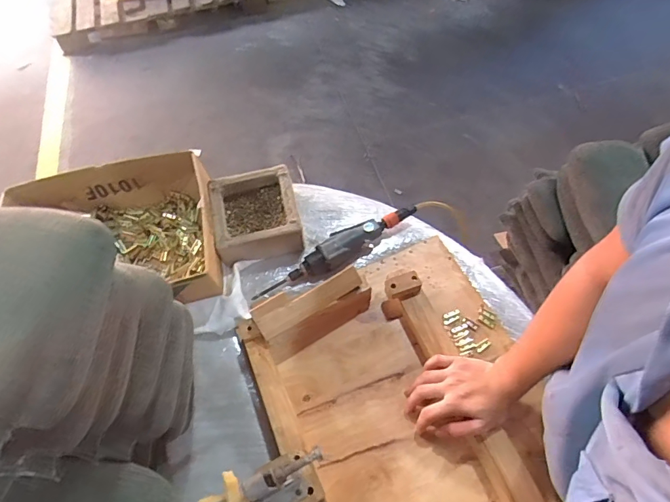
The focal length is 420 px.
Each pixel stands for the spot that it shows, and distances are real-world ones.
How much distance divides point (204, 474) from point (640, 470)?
0.62 meters

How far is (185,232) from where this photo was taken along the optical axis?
0.86 metres

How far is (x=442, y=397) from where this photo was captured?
24.69 inches

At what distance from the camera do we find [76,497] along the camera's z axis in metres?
0.45

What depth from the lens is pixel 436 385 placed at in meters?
0.64

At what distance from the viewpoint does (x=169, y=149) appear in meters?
2.42

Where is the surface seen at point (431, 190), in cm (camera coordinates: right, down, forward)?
(44.7, -28.1, 196.4)

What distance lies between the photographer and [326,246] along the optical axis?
817 millimetres

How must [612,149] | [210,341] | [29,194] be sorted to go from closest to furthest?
[210,341], [29,194], [612,149]

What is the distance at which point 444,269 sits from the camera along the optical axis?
0.80m

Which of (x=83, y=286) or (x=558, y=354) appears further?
(x=558, y=354)

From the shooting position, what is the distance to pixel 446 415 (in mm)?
623

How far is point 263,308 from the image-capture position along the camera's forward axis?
2.270 feet

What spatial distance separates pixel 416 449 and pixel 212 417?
33.7cm

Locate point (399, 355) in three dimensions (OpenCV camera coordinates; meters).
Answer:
(0.111, 0.179, 0.728)

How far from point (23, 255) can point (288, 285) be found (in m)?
0.48

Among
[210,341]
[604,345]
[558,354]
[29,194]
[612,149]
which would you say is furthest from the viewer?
[612,149]

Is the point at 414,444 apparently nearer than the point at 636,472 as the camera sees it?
No

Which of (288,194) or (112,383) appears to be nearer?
(112,383)

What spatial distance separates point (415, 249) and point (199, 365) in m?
0.46

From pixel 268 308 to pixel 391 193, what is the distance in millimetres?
1371

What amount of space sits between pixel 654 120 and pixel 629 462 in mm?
2501

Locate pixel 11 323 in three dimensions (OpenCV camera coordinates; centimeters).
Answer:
(-26.2, 5.9, 34.4)
